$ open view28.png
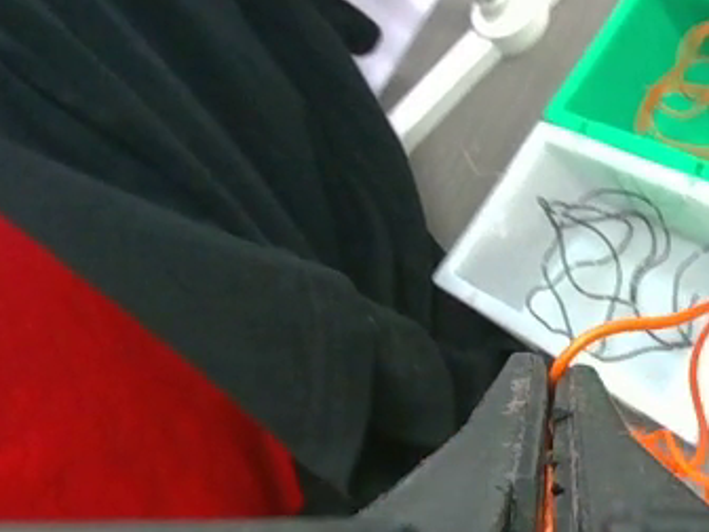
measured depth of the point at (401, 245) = 64cm
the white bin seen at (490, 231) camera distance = 55cm
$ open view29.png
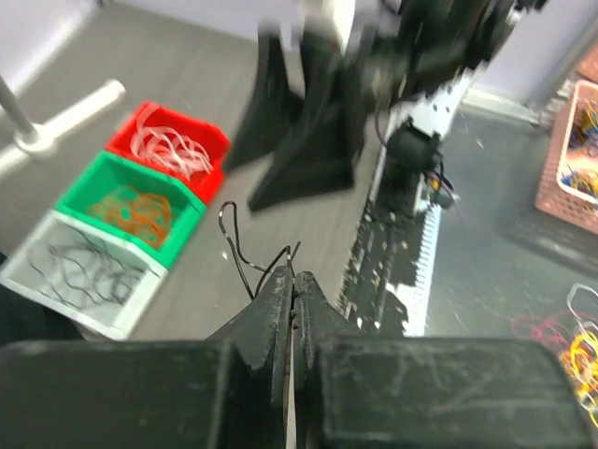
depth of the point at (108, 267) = 62cm
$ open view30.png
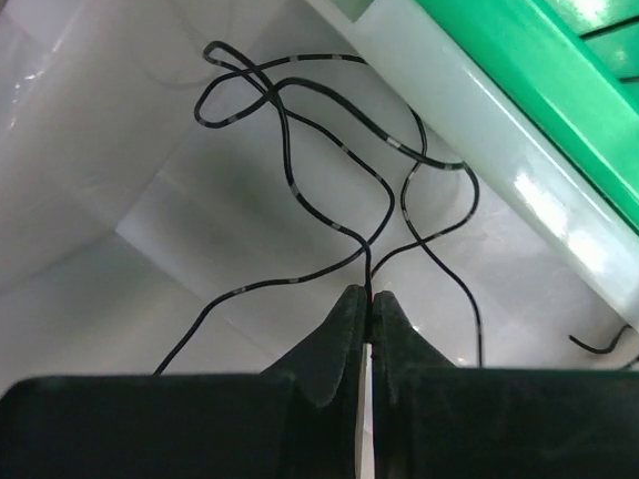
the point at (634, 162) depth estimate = 6cm
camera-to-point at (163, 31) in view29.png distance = 90cm
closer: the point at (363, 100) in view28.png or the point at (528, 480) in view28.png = the point at (528, 480) in view28.png
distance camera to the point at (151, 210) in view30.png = 16cm
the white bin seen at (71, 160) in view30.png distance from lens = 10cm
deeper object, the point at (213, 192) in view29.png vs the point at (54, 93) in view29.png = the point at (54, 93) in view29.png
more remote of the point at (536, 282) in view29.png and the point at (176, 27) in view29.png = the point at (176, 27) in view29.png
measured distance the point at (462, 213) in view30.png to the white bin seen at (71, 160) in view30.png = 11cm
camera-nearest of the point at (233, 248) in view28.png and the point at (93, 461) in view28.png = the point at (233, 248) in view28.png
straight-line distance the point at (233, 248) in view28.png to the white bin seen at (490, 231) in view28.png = 27cm
